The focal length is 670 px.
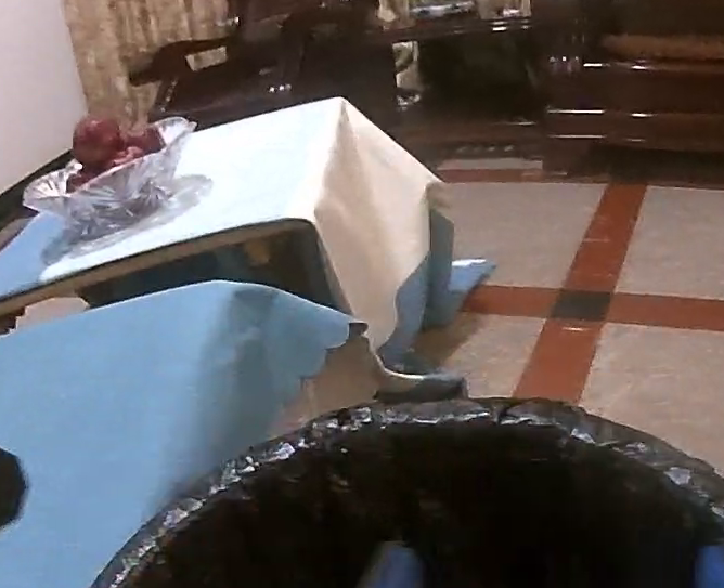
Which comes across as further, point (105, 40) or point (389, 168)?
point (105, 40)

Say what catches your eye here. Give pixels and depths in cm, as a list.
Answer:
- bin [451,469]: 31.6 cm

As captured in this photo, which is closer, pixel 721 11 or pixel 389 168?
pixel 389 168

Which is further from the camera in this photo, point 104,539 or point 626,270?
point 626,270

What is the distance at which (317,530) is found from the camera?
1.089ft

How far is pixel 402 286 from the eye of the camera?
3.814ft

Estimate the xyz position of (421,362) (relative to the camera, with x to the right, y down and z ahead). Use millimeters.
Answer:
(114, 131, 1275)

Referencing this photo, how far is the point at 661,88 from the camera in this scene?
66.04 inches

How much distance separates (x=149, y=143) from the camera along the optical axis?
0.887 meters

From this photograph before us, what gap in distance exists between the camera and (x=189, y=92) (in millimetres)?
2660

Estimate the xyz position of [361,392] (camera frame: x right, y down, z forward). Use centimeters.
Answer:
(-0.2, 11.2, 76.3)

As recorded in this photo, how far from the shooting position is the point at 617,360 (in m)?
1.140

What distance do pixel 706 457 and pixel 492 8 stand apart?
2067mm

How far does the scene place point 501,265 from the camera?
1.548m

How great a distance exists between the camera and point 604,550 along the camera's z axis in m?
0.284

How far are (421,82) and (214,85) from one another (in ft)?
2.868

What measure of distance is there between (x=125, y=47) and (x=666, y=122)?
3095 millimetres

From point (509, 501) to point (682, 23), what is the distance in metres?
2.207
